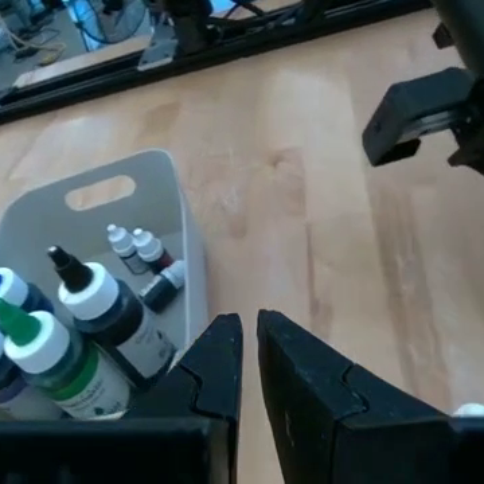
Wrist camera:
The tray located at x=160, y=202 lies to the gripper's left.
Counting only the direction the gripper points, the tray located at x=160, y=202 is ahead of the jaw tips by twenty-three centimetres.
